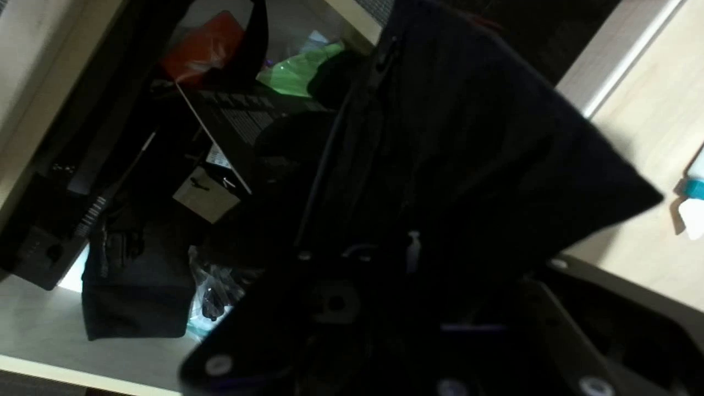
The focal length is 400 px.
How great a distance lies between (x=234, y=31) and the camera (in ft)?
0.974

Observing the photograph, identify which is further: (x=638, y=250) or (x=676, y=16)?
(x=638, y=250)

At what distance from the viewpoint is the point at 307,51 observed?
1.039 feet

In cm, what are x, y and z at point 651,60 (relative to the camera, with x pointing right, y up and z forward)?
(12.8, 6.0, 17.4)

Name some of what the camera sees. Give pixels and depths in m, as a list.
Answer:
- bright green packet (300, 71): 0.313 m

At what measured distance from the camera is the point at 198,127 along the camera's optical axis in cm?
29.1

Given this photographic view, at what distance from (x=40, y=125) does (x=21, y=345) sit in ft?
0.542

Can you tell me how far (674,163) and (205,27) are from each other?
304mm

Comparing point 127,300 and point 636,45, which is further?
point 127,300

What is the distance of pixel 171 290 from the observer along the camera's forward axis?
346 millimetres

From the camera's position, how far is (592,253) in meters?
0.221

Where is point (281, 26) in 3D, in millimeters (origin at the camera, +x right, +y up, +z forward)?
(-57, 134, 313)

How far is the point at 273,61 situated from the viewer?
0.316m

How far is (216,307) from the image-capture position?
0.369 metres

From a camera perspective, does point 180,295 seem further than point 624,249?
Yes

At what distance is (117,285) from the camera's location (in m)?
0.331

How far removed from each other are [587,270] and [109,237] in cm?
32.4

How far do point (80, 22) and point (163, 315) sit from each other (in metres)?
0.244
